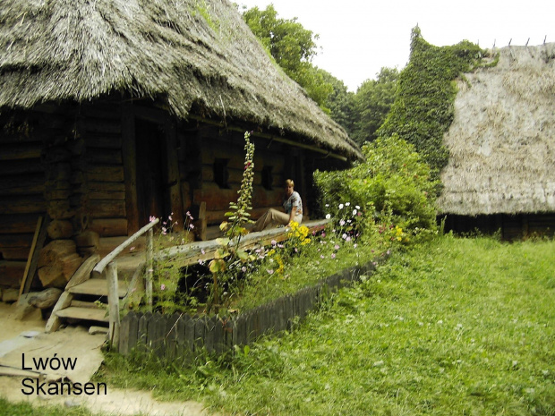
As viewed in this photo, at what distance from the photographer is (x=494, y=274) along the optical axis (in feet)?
25.1

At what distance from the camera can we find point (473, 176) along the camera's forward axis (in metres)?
12.5

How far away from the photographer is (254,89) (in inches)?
272

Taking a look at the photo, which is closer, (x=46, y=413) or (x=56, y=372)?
(x=46, y=413)

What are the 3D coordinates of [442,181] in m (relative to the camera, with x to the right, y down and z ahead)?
(5.05, -0.82, 12.97)

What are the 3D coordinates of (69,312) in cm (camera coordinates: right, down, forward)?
(-221, 111, 451)

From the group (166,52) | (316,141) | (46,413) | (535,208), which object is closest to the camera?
(46,413)

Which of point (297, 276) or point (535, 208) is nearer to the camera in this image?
point (297, 276)

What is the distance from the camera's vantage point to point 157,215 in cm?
657

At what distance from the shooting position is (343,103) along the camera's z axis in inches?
1292

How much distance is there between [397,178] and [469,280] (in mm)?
3757

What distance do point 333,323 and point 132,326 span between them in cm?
228

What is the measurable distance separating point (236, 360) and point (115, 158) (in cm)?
327

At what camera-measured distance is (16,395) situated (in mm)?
3295

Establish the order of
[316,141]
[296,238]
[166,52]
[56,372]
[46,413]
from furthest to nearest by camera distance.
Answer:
[316,141]
[296,238]
[166,52]
[56,372]
[46,413]

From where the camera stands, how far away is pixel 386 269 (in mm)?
7211

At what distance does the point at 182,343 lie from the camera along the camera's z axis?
12.3 ft

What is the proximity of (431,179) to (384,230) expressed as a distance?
213 inches

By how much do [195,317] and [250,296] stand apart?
0.99m

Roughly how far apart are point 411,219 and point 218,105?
5516 millimetres

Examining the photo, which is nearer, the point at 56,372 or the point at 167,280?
the point at 56,372

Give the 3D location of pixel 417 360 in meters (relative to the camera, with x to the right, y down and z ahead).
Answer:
(1.34, 1.46, 4.06)

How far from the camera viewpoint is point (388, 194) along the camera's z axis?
9.51m
